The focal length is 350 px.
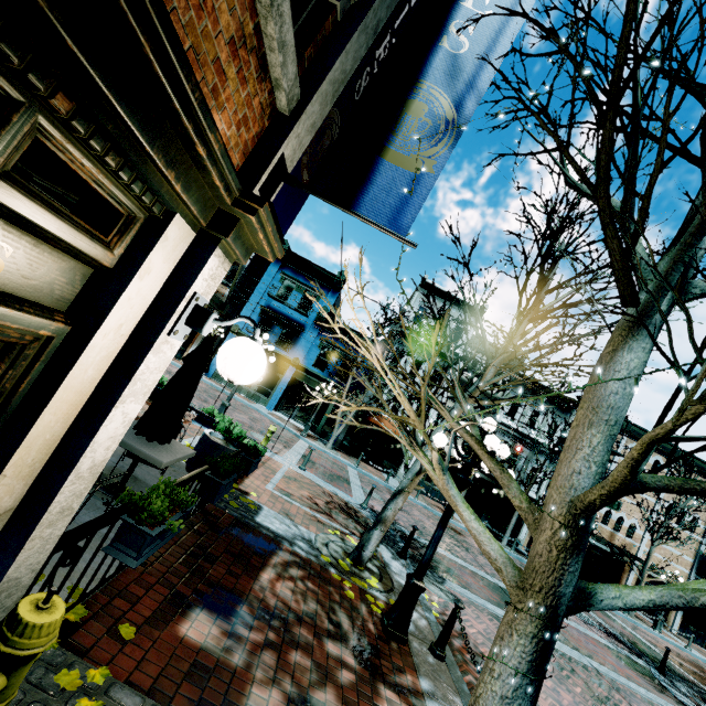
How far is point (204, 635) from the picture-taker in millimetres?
3598

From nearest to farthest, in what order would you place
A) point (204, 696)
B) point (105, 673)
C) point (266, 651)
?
point (105, 673), point (204, 696), point (266, 651)

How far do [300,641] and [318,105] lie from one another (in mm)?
5533

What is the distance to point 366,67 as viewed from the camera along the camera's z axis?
3.38m

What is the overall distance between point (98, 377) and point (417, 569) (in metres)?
5.44

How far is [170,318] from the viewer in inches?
83.6

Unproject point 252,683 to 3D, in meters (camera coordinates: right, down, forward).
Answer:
(-0.97, 3.16, 3.38)

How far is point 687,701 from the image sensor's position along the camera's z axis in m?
10.7

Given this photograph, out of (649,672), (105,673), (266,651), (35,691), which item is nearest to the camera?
(35,691)

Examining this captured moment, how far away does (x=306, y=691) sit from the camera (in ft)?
11.8

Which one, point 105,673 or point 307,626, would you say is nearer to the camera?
point 105,673

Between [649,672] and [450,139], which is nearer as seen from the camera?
[450,139]

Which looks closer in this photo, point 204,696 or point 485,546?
point 485,546

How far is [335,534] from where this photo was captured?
8367 millimetres

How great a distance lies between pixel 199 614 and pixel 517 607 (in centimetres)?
338

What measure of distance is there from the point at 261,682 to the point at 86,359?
3.57 meters

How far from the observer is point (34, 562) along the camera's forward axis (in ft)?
6.82

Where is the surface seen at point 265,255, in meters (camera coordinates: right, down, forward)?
(-0.66, -0.73, 2.64)

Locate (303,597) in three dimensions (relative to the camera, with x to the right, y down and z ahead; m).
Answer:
(-0.72, 3.59, 5.18)

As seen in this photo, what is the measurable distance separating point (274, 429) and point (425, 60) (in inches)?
439

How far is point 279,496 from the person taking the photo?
28.9 feet

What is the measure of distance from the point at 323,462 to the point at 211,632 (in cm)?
1383

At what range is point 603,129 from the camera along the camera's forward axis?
7.26 ft
